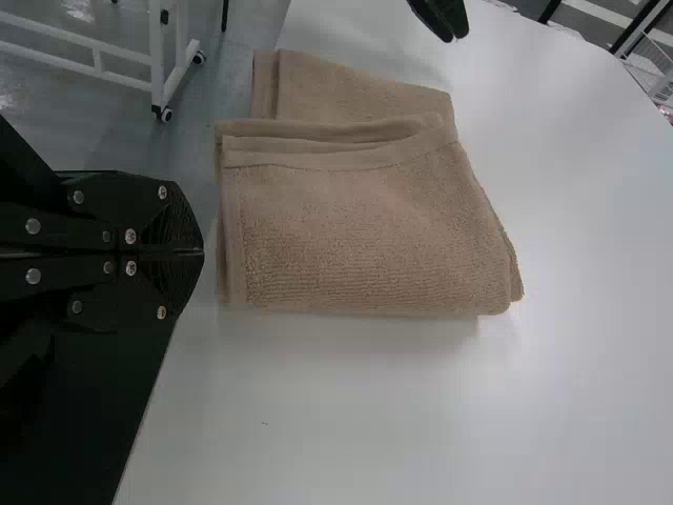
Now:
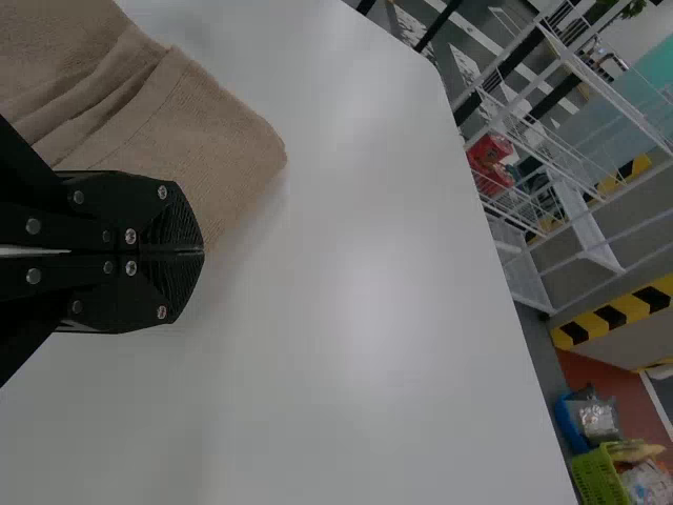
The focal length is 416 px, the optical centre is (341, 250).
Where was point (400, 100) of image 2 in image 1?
[599, 94]
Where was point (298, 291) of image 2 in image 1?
[624, 307]
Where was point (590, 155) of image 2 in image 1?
out of view
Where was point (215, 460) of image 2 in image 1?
[651, 483]
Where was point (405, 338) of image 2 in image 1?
out of view
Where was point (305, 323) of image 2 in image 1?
[646, 338]
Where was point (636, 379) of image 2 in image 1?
out of view
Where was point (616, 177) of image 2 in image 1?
out of view
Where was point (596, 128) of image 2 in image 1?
out of view
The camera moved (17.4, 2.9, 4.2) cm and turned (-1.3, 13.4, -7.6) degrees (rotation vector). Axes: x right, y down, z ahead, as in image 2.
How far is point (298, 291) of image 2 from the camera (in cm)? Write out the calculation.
In image 1: (624, 307)
Lens distortion: small
With the camera's turn undone = (624, 307) rotated by (1.3, -13.4, 7.6) degrees = (491, 318)
Disparity in x = 491 - 298 = 193 px
Pixels from centre = 491 - 341 = 150 px
Depth = (focal length * move right - pixels from centre * move ahead) / disparity = (416 * 17.4 - 150 * 4.2) / 193 = (7238.4 - 630) / 193 = 6608.4 / 193 = 34.2 cm
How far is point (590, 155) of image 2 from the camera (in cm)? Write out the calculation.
In image 1: out of view, so can't triangulate
Estimated depth: about 203.2 cm
